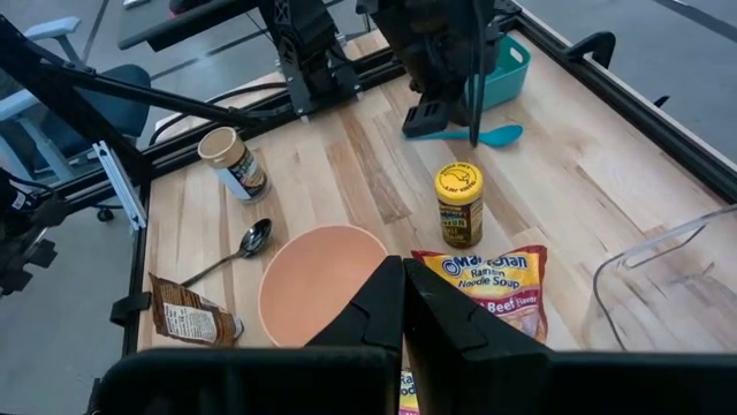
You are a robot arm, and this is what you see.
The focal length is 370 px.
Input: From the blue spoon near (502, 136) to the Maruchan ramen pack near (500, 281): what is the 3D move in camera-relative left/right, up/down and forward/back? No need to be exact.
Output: 65 mm left, then 174 mm down, then 173 mm back.
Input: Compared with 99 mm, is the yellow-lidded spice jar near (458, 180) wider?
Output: No.
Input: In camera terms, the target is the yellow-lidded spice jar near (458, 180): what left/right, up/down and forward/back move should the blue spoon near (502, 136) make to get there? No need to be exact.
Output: 100 mm left, then 75 mm down, then 152 mm back.
